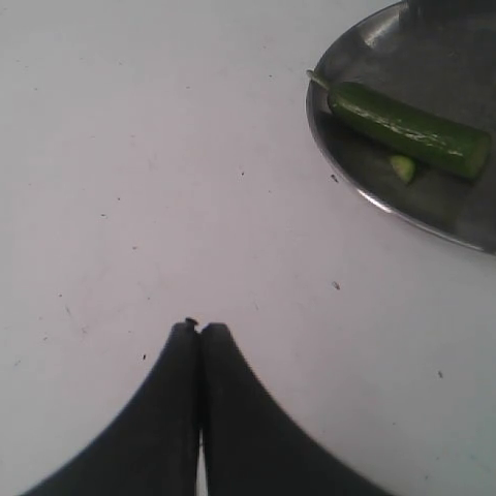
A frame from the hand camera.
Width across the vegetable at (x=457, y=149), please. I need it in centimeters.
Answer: 2.6 centimeters
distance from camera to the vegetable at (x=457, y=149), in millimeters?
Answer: 262 millimeters
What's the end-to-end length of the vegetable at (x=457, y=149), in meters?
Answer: 0.094 meters
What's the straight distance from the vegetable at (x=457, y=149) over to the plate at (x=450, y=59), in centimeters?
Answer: 12.2 centimeters
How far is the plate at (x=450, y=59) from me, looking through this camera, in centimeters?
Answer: 35.0 centimeters
